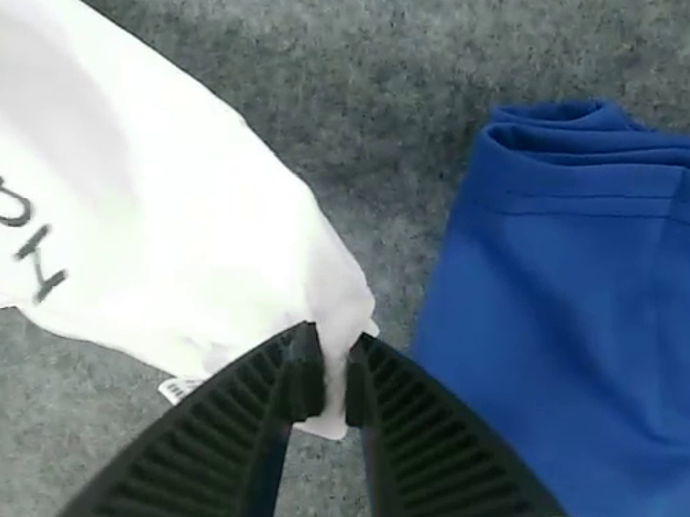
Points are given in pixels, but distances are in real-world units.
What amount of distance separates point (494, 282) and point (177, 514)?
13.5cm

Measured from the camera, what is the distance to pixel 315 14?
7.99 inches

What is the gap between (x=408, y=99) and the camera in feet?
0.686

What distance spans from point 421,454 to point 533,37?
0.162 meters

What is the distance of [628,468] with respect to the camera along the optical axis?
0.224 meters

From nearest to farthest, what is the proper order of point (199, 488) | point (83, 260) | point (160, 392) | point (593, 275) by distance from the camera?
point (199, 488) → point (83, 260) → point (593, 275) → point (160, 392)

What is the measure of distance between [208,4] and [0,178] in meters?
0.083

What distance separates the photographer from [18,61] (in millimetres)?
175

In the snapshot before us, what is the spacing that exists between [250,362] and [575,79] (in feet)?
0.514

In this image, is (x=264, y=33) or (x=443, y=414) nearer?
(x=443, y=414)

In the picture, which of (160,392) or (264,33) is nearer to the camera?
(264,33)

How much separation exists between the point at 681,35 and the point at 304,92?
0.132m

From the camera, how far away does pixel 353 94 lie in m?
0.208

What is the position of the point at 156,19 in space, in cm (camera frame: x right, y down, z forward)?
(-6.1, -7.7, 20.2)

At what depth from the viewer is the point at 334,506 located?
24.0 cm

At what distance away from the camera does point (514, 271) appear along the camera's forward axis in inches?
7.62

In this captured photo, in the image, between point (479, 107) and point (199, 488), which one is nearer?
point (199, 488)

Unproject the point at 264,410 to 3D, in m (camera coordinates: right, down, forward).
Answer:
(-0.013, 0.025, 0.105)

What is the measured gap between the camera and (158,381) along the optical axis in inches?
8.94

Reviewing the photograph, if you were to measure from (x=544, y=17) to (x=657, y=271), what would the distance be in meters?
0.094

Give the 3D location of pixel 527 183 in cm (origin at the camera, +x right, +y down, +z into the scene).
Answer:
(5.2, -2.1, 17.4)

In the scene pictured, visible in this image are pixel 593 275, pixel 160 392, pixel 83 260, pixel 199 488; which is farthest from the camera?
pixel 160 392

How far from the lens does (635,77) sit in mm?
211
